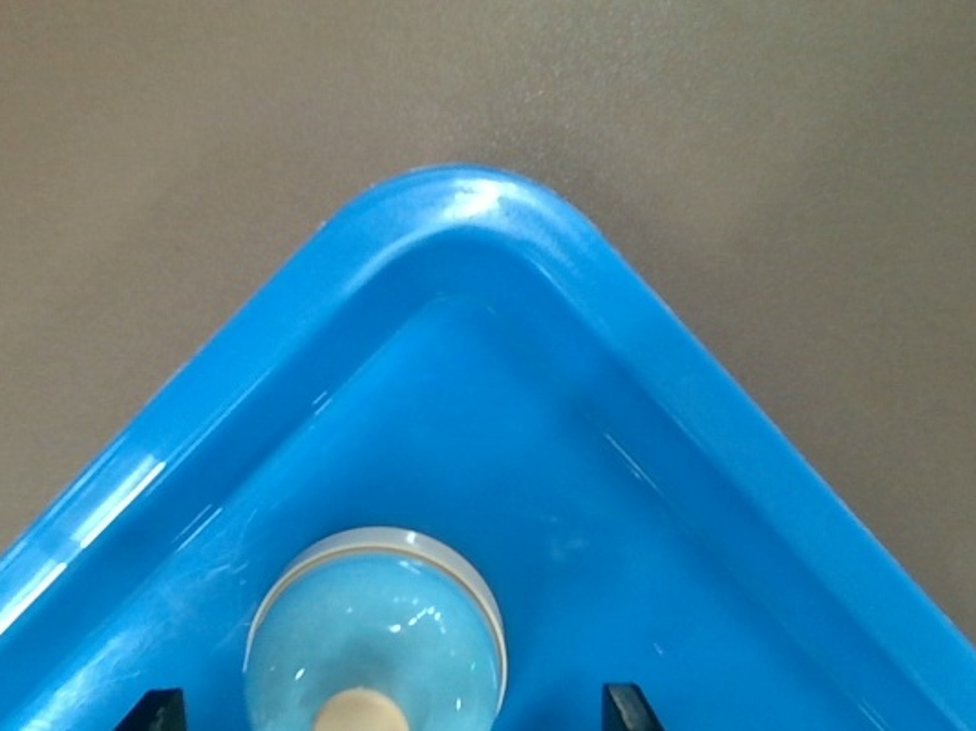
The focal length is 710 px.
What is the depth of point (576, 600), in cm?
18.3
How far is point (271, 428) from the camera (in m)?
0.16
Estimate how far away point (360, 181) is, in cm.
17.1
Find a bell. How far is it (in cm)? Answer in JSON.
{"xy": [377, 667], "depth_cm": 14.9}
